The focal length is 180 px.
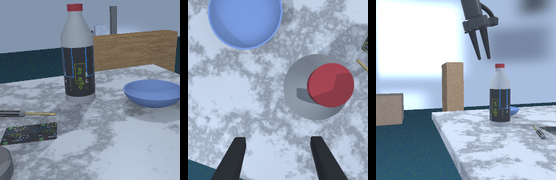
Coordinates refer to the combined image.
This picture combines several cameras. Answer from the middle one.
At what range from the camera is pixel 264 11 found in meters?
0.319

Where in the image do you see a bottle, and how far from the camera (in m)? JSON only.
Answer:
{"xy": [320, 87], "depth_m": 0.124}

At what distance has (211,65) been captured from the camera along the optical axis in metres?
0.326

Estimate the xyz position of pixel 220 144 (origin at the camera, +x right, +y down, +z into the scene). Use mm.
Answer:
(-104, 99, 323)

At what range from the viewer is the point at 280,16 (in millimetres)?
292

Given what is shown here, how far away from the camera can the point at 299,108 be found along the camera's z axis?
0.172 meters

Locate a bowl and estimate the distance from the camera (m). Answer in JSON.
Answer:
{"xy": [244, 11], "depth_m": 0.320}

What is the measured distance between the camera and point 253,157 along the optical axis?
321 mm

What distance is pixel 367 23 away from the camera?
316 millimetres

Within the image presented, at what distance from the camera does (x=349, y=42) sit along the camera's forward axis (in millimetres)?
317

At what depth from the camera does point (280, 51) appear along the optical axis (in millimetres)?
321

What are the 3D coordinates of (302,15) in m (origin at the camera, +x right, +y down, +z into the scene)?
(0.041, -0.126, 0.320)
